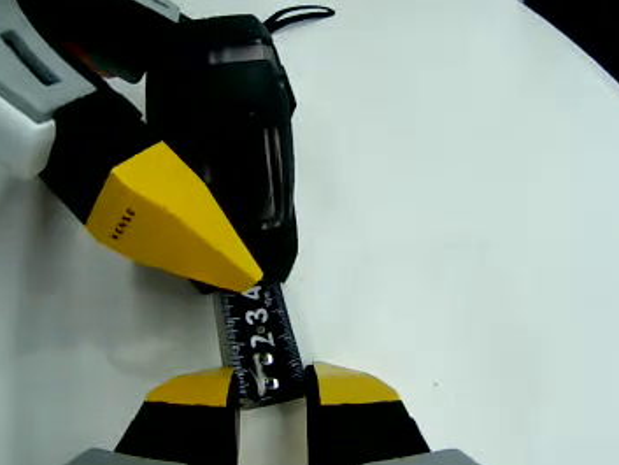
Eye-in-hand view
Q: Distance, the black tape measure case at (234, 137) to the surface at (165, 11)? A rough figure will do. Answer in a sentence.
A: The actual distance between the black tape measure case at (234, 137) and the surface at (165, 11) is close to 0.08 m.
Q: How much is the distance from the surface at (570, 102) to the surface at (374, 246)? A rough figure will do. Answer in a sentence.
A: The distance from the surface at (570, 102) to the surface at (374, 246) is 0.24 m.
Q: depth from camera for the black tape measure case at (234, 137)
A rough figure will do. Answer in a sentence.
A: In camera coordinates, the black tape measure case at (234, 137) has a depth of 0.10 m.
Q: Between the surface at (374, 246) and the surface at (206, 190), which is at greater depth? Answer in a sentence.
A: Of the surface at (374, 246) and the surface at (206, 190), the more remote from the camera is the surface at (374, 246).
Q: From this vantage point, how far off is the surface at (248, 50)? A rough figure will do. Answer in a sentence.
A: The camera sees the surface at (248, 50) at a depth of 0.10 m.
